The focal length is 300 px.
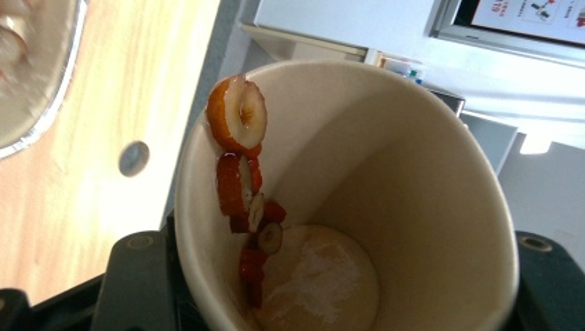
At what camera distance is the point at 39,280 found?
0.322 meters

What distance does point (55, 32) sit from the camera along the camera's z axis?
0.153m

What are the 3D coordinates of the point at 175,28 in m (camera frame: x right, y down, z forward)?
(-0.148, -0.175, 0.381)

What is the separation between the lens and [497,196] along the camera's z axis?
6.9 cm

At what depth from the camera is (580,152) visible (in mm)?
1983

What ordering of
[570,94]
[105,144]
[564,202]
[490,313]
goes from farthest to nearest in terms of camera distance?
[564,202] → [570,94] → [105,144] → [490,313]

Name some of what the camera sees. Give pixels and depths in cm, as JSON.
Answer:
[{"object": "paper cup", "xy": [359, 200], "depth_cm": 13.4}]

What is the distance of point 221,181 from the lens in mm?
84

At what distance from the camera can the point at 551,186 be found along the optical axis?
2069 millimetres

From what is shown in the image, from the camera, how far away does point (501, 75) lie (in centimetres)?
120.7

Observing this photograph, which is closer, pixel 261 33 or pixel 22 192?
pixel 22 192

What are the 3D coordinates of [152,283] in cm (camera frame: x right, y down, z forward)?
(-2.7, 2.3, 5.8)

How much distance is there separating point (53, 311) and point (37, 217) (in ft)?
1.023

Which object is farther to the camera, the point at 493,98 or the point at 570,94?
the point at 493,98

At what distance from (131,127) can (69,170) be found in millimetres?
85

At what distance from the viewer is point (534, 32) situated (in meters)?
1.161

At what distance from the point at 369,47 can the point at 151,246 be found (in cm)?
145.8

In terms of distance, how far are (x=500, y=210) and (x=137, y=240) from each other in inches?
3.33
